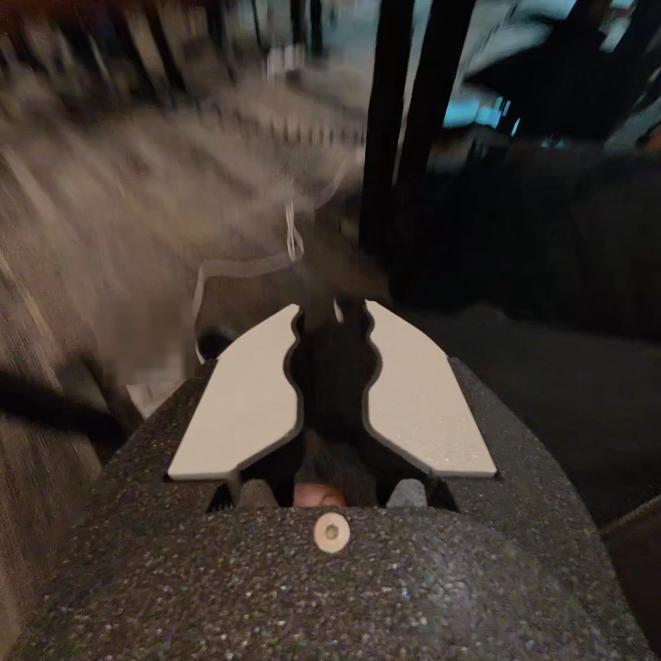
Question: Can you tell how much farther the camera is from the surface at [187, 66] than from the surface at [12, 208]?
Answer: Relative to the camera, the surface at [187, 66] is deeper than the surface at [12, 208] by 82 cm.

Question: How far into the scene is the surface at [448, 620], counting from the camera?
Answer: The image puts the surface at [448, 620] at a depth of 4 cm.

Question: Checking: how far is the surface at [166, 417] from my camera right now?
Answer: The surface at [166, 417] lies at roughly 8 cm from the camera.

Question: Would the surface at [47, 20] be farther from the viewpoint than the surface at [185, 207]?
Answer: Nope.

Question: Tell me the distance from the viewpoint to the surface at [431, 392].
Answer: The estimated depth of the surface at [431, 392] from the camera is 8 cm.

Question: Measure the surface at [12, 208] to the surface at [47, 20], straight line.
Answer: Measured point to point, the surface at [12, 208] and the surface at [47, 20] are 172 cm apart.

